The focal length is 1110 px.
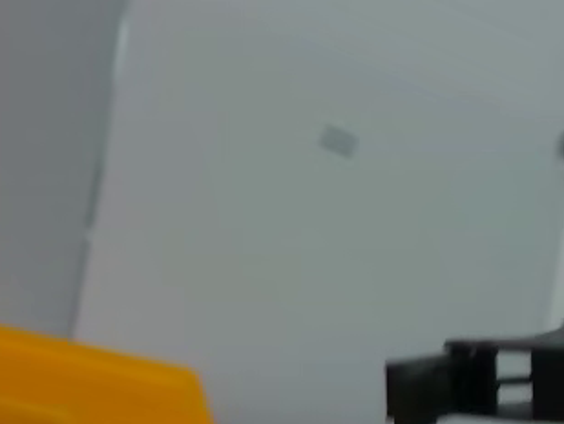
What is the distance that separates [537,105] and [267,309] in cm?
28.8

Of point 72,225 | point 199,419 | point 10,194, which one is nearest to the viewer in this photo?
point 199,419

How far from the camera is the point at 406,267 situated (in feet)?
3.110

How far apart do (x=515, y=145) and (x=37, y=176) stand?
39.5 cm

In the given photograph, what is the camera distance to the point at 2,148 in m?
0.806

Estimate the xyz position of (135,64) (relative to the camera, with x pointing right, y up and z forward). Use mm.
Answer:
(-125, 126, 953)

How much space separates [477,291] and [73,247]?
344mm

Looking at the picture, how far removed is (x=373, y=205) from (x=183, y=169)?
0.166 metres

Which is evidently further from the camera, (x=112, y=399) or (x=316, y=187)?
(x=316, y=187)

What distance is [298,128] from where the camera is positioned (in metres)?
0.948

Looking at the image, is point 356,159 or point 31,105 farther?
point 356,159

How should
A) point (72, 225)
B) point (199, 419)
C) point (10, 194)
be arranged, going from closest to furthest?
point (199, 419)
point (10, 194)
point (72, 225)

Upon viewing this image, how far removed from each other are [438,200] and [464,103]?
85mm

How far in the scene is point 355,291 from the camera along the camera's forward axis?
95.1cm

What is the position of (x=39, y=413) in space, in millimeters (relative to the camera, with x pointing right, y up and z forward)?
(-97, -81, 449)

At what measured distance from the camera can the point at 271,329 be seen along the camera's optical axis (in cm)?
95.7

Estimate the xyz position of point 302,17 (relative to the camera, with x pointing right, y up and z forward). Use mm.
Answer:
(17, 166, 944)

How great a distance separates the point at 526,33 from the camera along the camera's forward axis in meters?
0.934

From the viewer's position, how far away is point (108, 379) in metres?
0.581

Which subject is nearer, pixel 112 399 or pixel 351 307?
pixel 112 399

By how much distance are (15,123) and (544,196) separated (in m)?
0.438

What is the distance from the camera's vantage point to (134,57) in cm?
95.3

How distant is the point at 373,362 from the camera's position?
3.126ft
